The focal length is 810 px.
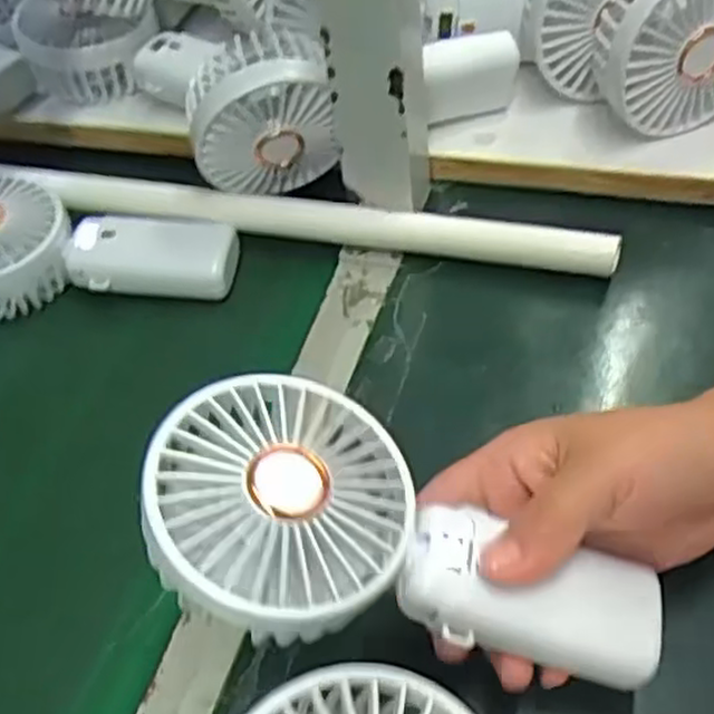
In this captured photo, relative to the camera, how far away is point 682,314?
42.5 centimetres

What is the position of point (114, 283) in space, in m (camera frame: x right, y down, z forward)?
(-0.136, -0.039, 0.470)

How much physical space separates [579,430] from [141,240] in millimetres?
285

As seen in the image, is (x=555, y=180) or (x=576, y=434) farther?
(x=555, y=180)

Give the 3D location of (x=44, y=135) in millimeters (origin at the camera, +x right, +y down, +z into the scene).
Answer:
(-205, -141, 563)

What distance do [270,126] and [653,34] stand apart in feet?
0.646

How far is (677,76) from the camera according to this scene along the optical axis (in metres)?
0.448

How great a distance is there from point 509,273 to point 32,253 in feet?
0.853

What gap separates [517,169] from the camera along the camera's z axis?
48.0 cm

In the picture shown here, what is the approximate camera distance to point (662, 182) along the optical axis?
0.456m

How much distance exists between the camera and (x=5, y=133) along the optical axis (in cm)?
57.2

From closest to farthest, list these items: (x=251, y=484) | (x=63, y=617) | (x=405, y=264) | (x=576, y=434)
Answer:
1. (x=251, y=484)
2. (x=576, y=434)
3. (x=63, y=617)
4. (x=405, y=264)

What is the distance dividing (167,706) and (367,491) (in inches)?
5.36

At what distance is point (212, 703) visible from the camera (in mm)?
310

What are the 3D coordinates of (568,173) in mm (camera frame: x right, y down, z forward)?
(119, -100, 472)

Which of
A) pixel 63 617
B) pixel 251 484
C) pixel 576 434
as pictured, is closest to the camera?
pixel 251 484

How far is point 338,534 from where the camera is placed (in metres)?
0.252

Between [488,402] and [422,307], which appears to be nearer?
[488,402]

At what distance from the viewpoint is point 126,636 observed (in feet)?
1.126

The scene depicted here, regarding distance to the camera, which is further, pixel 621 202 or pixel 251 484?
pixel 621 202

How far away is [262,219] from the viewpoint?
18.78 inches

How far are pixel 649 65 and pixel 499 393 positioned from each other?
189 millimetres

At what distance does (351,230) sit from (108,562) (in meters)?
0.221
